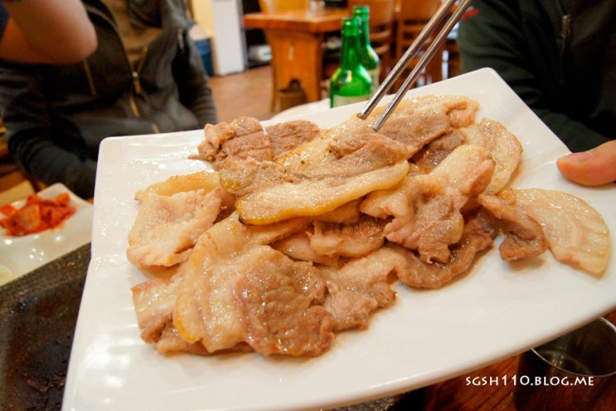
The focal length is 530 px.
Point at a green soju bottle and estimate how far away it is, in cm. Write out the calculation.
Location: (350, 69)
Edges: (346, 104), (353, 17)
Size in pixels = sqrt((353 - 346)**2 + (104 - 17)**2) = 87 px
Actual size ~ 16.5 cm
Distance from the camera = focal length * actual size / size in pixels = 530 * 16.5 / 87 = 100.5 cm
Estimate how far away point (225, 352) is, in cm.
55.6
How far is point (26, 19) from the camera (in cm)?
87.1
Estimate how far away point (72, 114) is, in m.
1.12
